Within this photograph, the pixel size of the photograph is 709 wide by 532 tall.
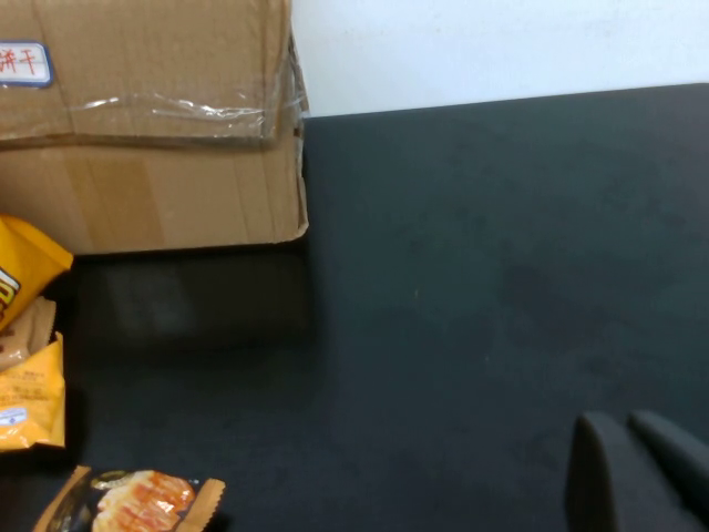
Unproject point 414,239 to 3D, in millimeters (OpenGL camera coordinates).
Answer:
(46, 30, -500)

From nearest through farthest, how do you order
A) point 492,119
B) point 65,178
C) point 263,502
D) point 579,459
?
1. point 579,459
2. point 263,502
3. point 65,178
4. point 492,119

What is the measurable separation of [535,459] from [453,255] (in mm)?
169

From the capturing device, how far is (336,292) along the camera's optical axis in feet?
1.521

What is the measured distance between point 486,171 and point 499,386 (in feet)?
0.732

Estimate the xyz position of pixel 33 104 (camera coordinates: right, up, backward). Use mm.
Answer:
(-192, 106, -409)

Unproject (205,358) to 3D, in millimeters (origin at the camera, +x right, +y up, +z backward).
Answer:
(-93, -49, -425)

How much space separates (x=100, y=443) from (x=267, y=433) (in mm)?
94

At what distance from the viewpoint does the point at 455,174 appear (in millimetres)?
558

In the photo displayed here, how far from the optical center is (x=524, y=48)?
61.0 cm

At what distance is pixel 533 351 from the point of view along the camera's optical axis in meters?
0.416

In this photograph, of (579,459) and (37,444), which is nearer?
(579,459)

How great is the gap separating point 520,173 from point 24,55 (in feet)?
1.206

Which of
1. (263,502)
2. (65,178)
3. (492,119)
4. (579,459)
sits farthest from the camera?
(492,119)

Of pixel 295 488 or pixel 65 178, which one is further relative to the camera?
pixel 65 178

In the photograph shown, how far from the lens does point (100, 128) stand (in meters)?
0.421

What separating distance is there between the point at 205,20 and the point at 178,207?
14.2cm

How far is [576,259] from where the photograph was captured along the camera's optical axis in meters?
0.476

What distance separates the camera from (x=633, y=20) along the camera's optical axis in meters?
0.599

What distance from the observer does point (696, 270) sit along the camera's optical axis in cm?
46.2

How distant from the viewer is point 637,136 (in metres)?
0.588

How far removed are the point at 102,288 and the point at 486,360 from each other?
0.269m
